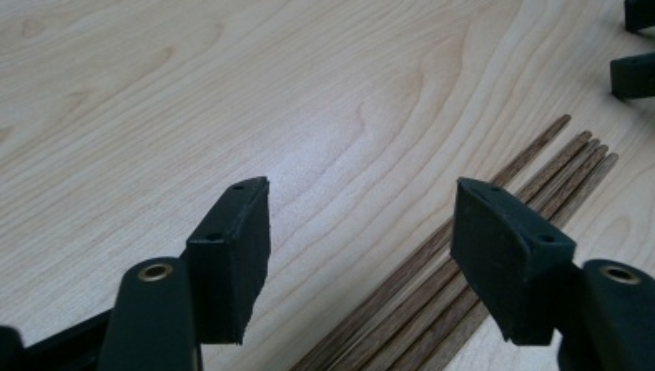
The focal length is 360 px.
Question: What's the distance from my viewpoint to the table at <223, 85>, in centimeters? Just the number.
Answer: 18.6

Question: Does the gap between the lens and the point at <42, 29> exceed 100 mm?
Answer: yes

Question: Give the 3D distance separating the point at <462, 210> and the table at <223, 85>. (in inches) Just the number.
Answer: 5.5

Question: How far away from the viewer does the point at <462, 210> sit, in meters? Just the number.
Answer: 0.094

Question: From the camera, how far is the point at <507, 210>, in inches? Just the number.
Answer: 3.1

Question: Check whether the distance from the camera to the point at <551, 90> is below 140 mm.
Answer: no

